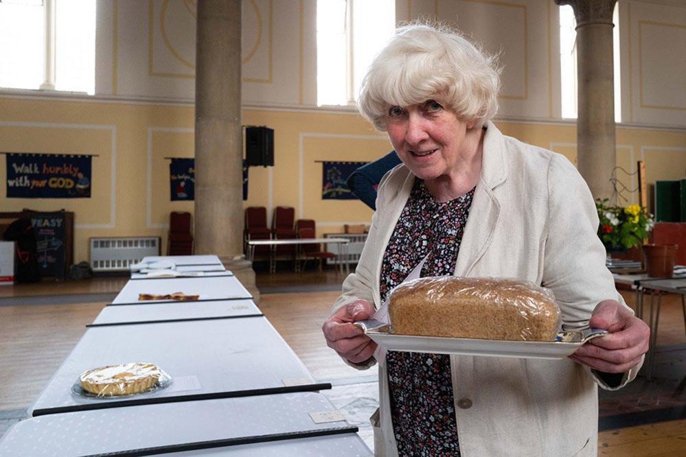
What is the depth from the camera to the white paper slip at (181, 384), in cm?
148.3
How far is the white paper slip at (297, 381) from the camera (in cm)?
148.9
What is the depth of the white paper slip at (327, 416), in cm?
126.4
